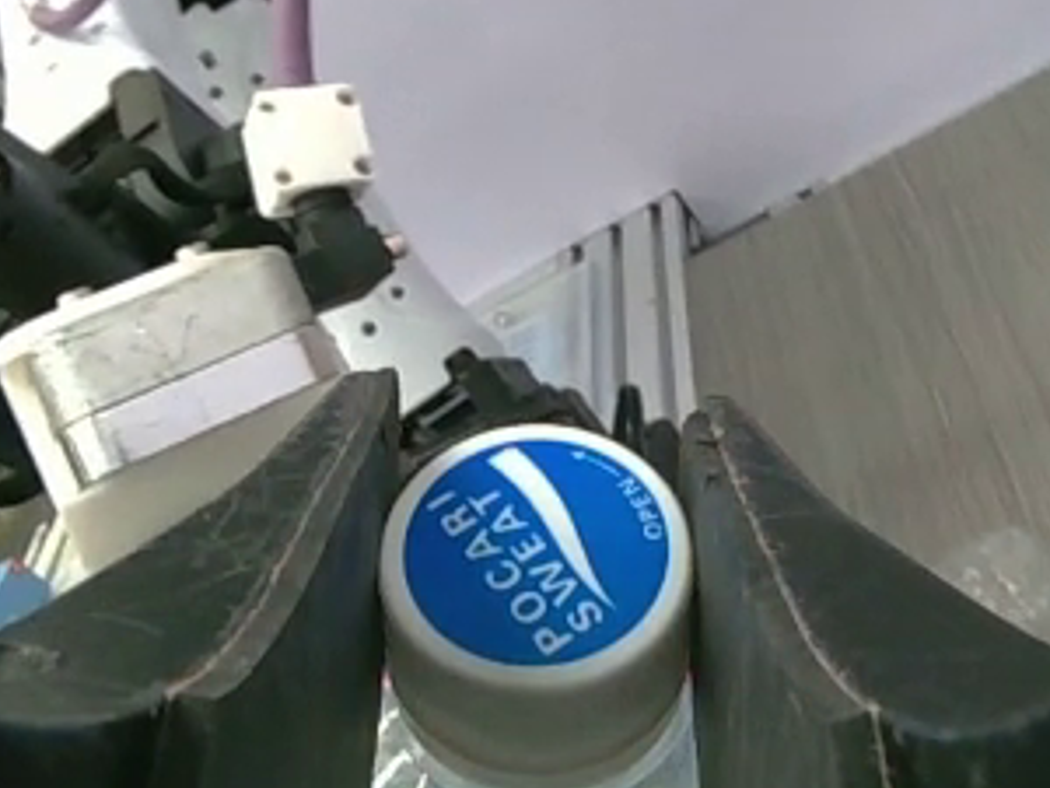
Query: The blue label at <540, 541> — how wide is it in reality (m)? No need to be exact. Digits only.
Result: 0.02
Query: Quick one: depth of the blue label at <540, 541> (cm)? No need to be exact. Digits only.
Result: 12
